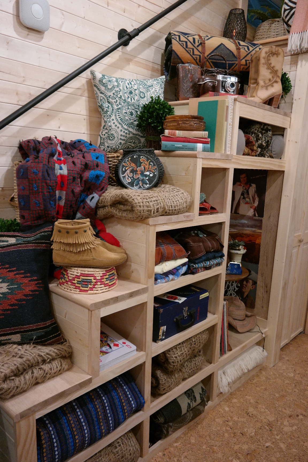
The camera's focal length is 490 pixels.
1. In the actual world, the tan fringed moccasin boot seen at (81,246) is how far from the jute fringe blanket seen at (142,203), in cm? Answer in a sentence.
The tan fringed moccasin boot seen at (81,246) and the jute fringe blanket seen at (142,203) are 30.3 cm apart.
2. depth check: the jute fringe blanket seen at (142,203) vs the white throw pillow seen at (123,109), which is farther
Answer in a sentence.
Of the jute fringe blanket seen at (142,203) and the white throw pillow seen at (123,109), the one sitting further away is the white throw pillow.
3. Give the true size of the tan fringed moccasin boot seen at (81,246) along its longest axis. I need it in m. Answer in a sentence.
The longest side of the tan fringed moccasin boot seen at (81,246) is approximately 0.288 m.
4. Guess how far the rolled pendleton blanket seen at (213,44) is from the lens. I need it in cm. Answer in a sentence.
From where the picture was taken, the rolled pendleton blanket seen at (213,44) is about 259.3 cm away.
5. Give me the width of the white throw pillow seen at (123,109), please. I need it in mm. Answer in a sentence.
The width of the white throw pillow seen at (123,109) is 362 mm.
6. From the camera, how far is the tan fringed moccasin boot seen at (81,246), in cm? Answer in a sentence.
The z-distance from the camera to the tan fringed moccasin boot seen at (81,246) is 190.1 cm.
